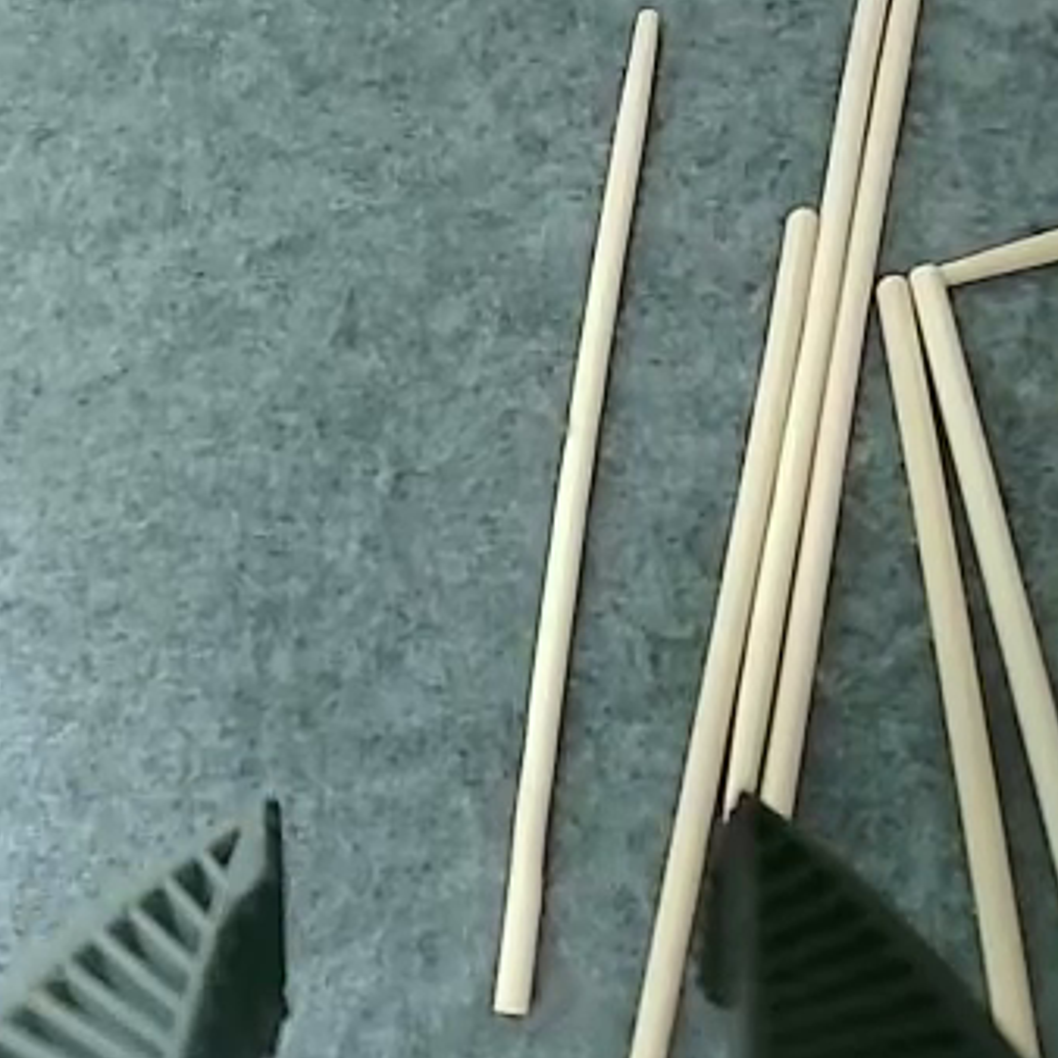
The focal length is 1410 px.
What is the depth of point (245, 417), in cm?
27.4
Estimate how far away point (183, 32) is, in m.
0.301
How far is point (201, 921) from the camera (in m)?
0.114
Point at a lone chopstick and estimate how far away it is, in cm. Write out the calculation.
Position in the image: (571, 521)
Opposite edges: (508, 1016), (640, 14)
Apparent span = sqrt((640 - 508)**2 + (1016 - 14)**2) = 1011 px
Real span ~ 19.3 cm
Distance from the camera = focal length * real span / apparent span = 1410 * 19.3 / 1011 = 26.9 cm
